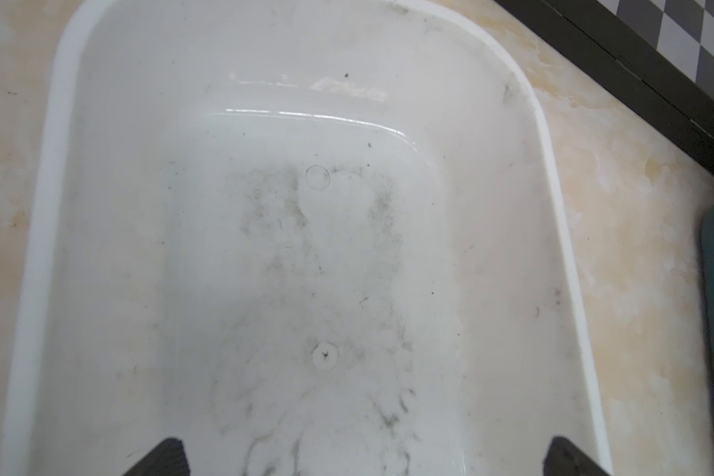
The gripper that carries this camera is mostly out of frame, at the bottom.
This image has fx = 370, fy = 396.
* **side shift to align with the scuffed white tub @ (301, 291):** Left 3.0 cm
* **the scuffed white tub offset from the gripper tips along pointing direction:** 7.9 cm
